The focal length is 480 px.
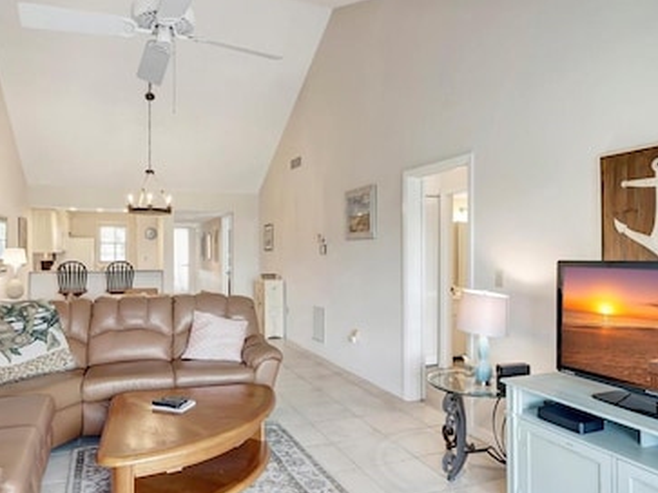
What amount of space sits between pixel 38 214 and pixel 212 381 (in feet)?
21.5

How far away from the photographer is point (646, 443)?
2152mm

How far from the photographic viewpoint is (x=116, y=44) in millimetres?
5002

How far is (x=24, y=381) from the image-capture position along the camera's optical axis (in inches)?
120

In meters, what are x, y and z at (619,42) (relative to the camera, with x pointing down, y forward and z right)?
(-1.04, 2.66, 1.47)

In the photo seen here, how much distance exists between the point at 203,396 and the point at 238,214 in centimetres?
560

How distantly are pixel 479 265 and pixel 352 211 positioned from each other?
1.89 metres

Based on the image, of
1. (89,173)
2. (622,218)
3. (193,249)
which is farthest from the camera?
(193,249)

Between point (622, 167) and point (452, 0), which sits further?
point (452, 0)

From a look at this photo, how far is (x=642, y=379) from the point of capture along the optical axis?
2225mm

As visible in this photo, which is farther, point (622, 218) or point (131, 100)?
point (131, 100)

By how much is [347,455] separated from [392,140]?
2709mm

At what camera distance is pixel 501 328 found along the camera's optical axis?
115 inches

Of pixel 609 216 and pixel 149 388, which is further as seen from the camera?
pixel 149 388

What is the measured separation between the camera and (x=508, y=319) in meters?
3.24

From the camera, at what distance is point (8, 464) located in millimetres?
1888

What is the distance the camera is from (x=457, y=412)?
2.93m

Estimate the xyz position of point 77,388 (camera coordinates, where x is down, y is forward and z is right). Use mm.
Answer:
(962, 3075, -1710)

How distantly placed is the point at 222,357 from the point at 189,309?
59 cm

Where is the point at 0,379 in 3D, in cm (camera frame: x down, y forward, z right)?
(88, 296, -218)

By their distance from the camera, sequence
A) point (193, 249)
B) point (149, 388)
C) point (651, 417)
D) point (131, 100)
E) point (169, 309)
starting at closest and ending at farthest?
1. point (651, 417)
2. point (149, 388)
3. point (169, 309)
4. point (131, 100)
5. point (193, 249)

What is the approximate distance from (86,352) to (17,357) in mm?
542

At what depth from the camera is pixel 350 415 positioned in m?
3.96
